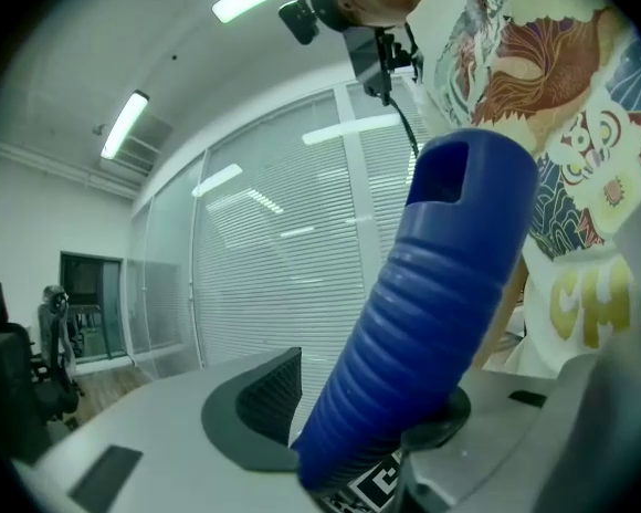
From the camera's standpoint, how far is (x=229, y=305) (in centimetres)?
99.8

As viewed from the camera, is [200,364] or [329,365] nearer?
[329,365]

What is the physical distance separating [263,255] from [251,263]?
0.099 m

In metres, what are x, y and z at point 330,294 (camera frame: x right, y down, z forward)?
(0.049, 0.182, 0.780)

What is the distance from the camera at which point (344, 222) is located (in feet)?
2.647

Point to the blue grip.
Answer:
(440,302)

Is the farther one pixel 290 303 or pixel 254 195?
pixel 254 195

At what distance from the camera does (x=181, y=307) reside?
1190 millimetres

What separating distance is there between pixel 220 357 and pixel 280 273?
80.3 cm

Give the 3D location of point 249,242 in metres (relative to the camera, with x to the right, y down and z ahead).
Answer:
(-0.438, -0.087, 0.996)

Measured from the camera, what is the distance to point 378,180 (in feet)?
2.529

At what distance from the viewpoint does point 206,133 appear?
1.452 metres

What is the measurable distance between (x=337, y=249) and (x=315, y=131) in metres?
0.805

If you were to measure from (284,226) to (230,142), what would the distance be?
1104 millimetres

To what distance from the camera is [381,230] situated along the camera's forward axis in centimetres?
73.6

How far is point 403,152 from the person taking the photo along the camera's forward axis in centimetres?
74.0

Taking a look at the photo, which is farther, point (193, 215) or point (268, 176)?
point (193, 215)

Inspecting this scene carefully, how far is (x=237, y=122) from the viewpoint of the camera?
1.269 meters
